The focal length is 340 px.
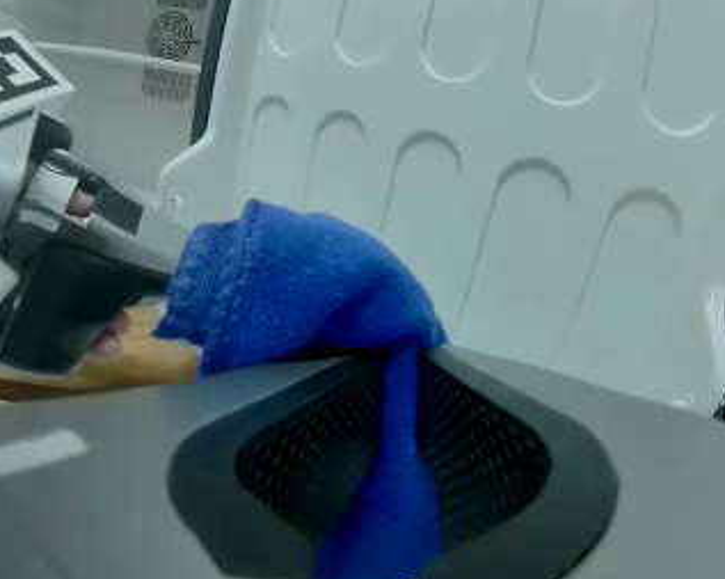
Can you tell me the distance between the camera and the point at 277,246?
0.096m

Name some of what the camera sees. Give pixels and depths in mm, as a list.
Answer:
- cloth (296, 284): 99 mm

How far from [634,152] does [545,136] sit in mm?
47

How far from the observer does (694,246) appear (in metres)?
0.131

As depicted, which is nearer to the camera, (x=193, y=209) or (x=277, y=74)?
(x=277, y=74)

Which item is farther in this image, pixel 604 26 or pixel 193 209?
pixel 193 209

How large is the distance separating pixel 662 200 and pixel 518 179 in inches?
3.00

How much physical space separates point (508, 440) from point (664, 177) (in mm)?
150

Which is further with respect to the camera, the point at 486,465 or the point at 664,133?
the point at 664,133

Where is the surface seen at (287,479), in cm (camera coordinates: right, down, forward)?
(-1.8, 4.6, 8.3)

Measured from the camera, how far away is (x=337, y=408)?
9.8 centimetres

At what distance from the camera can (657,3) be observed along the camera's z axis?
9.2cm

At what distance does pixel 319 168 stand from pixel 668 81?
211mm

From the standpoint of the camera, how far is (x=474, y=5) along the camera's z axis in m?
0.136

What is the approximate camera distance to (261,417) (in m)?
0.078

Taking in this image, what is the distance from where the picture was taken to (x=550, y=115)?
143mm

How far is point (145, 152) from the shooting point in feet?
1.658

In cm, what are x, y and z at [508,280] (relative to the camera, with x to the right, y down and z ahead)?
(8.1, -0.2, 18.7)
